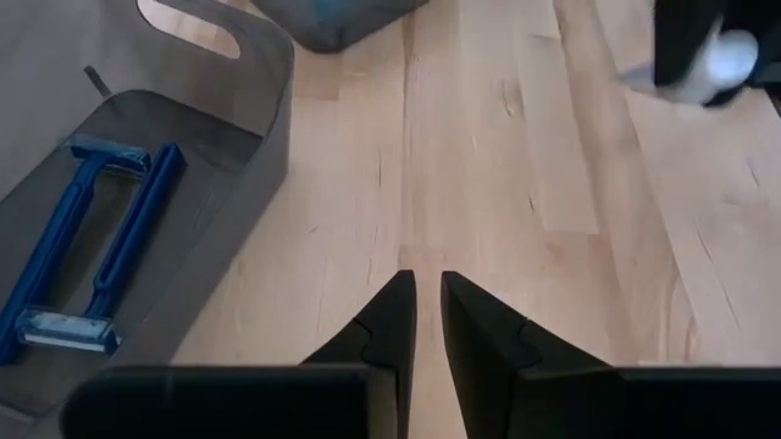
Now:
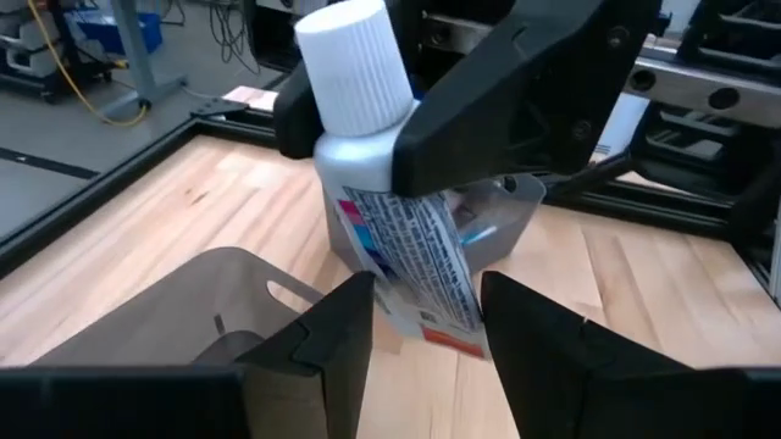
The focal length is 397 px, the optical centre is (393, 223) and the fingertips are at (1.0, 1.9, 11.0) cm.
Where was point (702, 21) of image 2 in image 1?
out of view
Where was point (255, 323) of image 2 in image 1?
[152, 79]
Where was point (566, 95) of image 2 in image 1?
out of view
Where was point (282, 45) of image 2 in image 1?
out of view
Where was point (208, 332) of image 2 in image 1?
[83, 96]
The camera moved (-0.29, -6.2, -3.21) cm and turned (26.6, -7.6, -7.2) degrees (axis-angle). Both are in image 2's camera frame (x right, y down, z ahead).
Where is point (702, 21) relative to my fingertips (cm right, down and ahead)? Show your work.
In image 1: out of view, so can't triangulate
Depth by eye ~ 10.8 cm
Right of the camera = (x - centre x) * depth / focal length = (702 - 393) * 10.8 / 397 = 8.4 cm
Down from the camera = (y - centre y) * depth / focal length = (21 - 223) * 10.8 / 397 = -5.5 cm
Offset = (right, down, depth) - fingertips = (8.4, -5.5, 10.8) - (1.0, 1.9, 11.0) = (7.4, -7.4, -0.2) cm
Between the fingers? no
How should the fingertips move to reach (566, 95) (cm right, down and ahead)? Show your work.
In image 1: out of view, so can't triangulate
Depth by eye ~ 10.7 cm
Right of the camera = (x - centre x) * depth / focal length = (566 - 393) * 10.7 / 397 = 4.7 cm
Down from the camera = (y - centre y) * depth / focal length = (95 - 223) * 10.7 / 397 = -3.4 cm
Offset = (right, down, depth) - fingertips = (4.7, -3.4, 10.7) - (1.0, 1.9, 11.0) = (3.7, -5.3, -0.3) cm
Between the fingers? no
